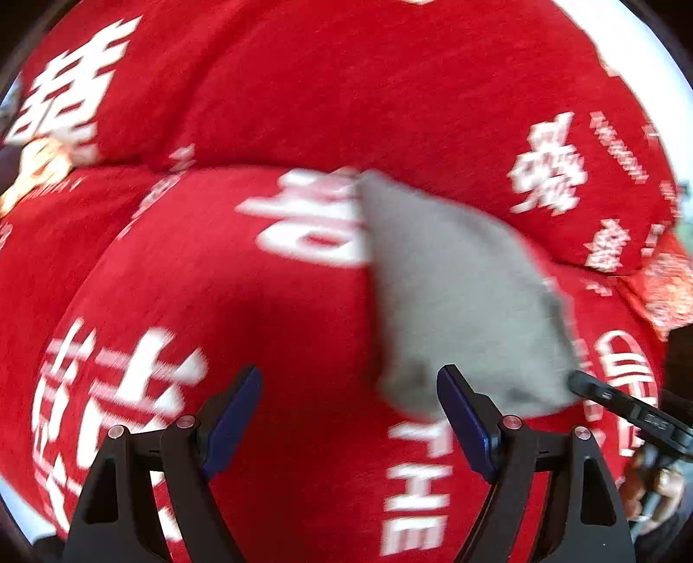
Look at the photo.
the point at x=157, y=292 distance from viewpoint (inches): 7.0
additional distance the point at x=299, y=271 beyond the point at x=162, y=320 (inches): 2.4
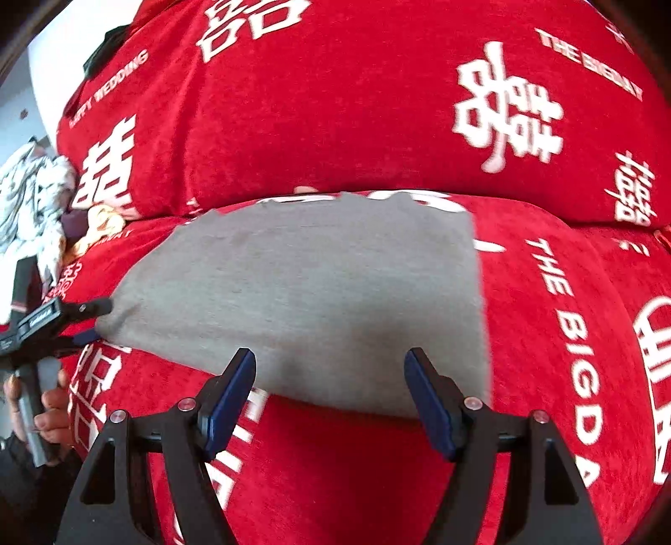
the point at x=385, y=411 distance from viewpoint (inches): 5.8
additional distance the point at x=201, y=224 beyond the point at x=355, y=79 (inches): 4.9
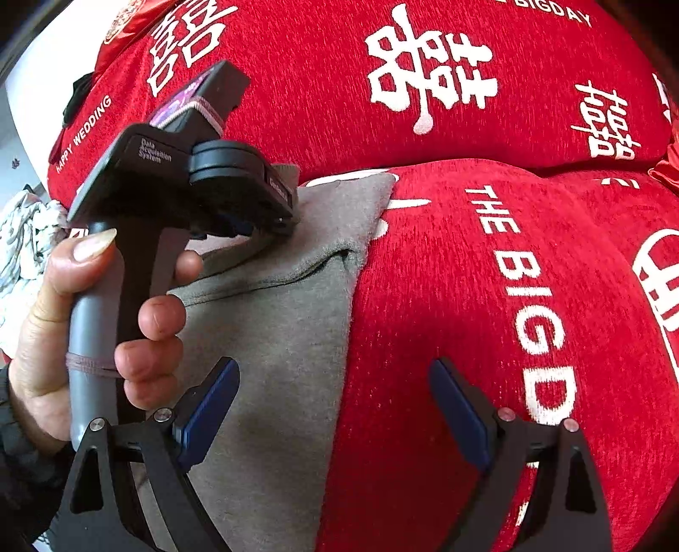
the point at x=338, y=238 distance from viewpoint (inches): 7.2
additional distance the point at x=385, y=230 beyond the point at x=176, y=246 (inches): 4.3
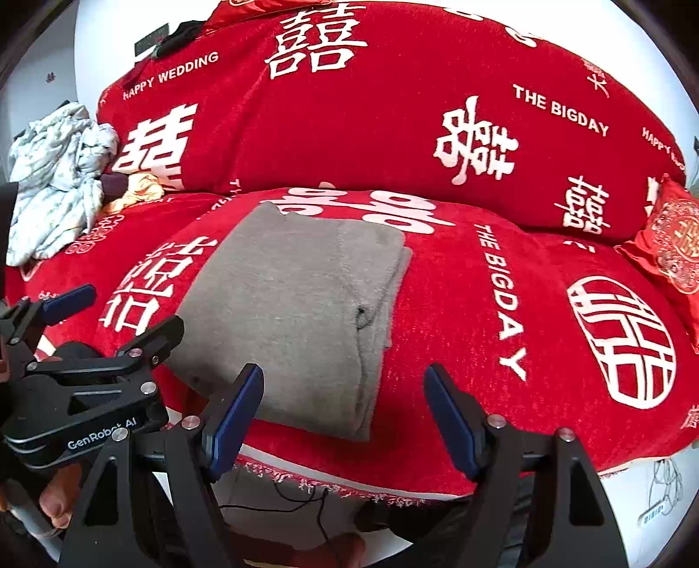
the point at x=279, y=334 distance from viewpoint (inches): 8.8
